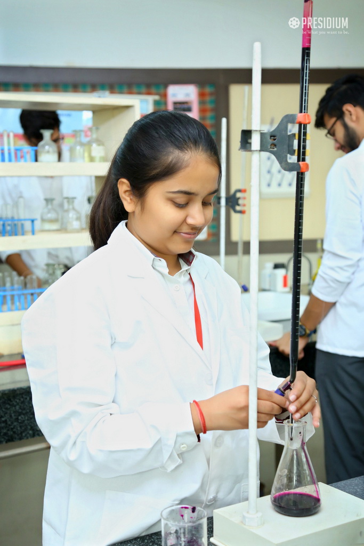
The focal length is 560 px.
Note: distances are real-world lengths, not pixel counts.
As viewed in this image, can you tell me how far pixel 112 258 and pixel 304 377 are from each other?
42 cm

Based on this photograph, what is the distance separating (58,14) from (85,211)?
1.09m

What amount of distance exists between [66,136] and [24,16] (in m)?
0.66

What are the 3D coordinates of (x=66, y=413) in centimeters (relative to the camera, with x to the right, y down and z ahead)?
(-19, 23, 94)

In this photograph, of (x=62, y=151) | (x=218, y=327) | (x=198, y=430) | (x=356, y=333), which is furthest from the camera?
(x=62, y=151)

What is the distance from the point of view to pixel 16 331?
7.29 ft

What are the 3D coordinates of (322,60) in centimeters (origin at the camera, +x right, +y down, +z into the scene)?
(91, -139, 366)

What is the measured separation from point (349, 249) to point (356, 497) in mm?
1291

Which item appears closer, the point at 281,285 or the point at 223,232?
the point at 223,232

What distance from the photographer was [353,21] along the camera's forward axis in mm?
3621

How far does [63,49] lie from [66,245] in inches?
57.1

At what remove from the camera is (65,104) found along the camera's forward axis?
228cm

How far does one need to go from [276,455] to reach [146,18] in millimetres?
2493

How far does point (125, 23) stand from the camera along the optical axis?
3227 mm

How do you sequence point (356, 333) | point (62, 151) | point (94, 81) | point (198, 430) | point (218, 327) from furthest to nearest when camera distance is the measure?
point (94, 81) → point (62, 151) → point (356, 333) → point (218, 327) → point (198, 430)

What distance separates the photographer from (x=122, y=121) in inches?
95.3

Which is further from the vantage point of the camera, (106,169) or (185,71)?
(185,71)

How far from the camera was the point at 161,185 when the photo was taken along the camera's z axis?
3.36 ft

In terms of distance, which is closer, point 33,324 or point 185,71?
point 33,324

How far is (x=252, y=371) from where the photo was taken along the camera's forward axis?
86cm

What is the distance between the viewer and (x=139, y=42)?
129 inches

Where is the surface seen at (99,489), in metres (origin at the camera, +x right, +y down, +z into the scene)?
(-0.15, 0.40, 1.04)

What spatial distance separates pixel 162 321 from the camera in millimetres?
1066
